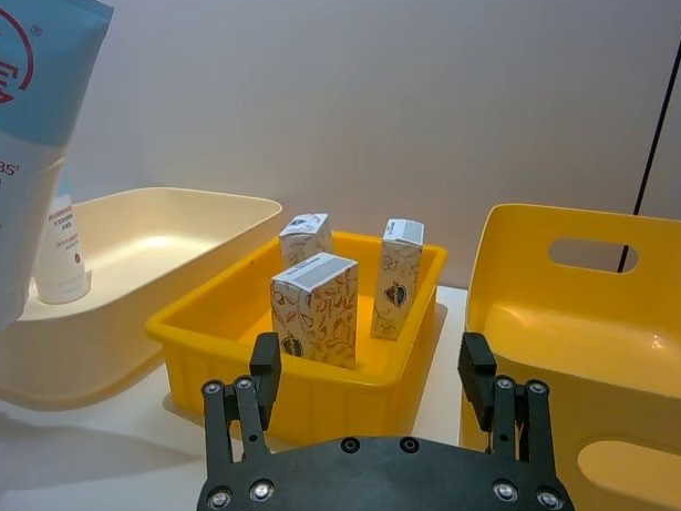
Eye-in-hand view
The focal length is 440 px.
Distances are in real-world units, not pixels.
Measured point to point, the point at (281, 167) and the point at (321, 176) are 0.056 meters apart.
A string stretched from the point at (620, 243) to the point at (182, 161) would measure 0.548 meters.
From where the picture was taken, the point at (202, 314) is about 0.347 meters away.
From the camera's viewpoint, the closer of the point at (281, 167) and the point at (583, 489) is the point at (583, 489).
